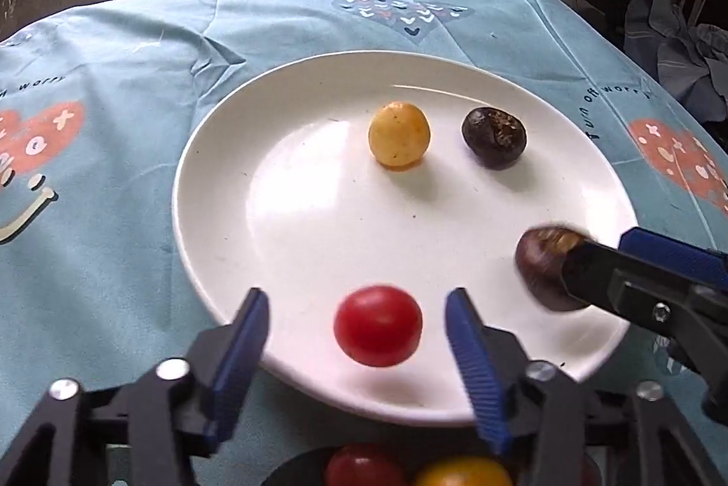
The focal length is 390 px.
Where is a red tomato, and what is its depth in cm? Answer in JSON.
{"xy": [378, 324], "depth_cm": 12.3}
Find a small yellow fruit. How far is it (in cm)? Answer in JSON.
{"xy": [398, 135], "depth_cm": 21.6}
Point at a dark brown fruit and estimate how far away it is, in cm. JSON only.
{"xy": [494, 138], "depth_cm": 23.0}
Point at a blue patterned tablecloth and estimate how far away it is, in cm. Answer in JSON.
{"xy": [38, 185], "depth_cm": 19.1}
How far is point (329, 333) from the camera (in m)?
0.158
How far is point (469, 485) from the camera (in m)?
0.095
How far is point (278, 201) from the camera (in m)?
0.207
